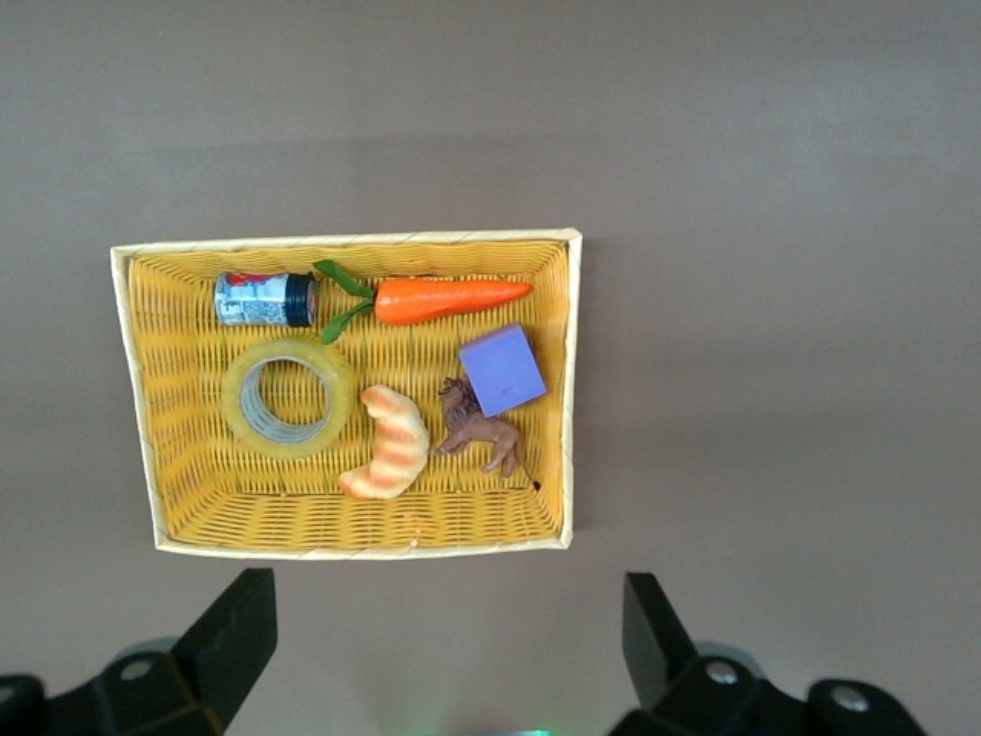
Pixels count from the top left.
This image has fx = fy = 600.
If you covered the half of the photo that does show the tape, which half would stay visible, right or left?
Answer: right
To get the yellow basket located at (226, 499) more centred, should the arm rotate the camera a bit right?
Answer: no
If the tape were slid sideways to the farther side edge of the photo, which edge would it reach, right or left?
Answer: right
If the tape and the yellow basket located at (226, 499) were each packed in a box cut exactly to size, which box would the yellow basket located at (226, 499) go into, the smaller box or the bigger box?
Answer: the bigger box
